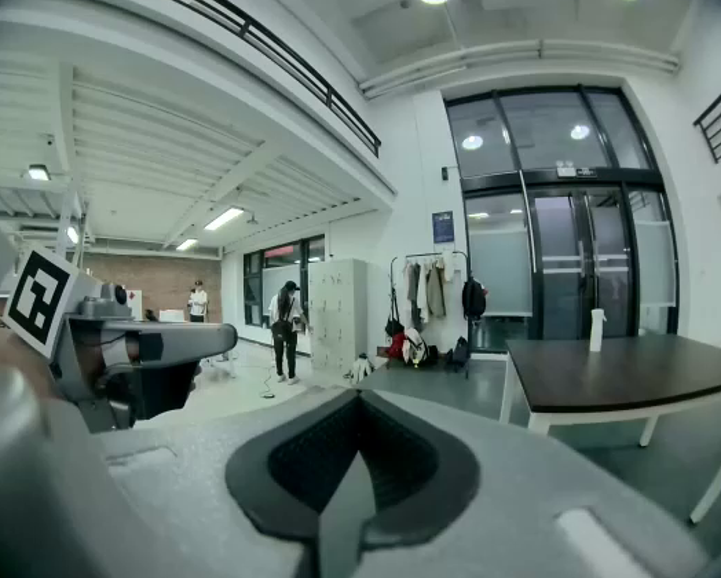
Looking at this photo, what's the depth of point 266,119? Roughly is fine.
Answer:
1.2 m
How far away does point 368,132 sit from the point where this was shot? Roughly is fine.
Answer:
2.9 m
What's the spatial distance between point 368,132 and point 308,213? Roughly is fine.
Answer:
1.8 m
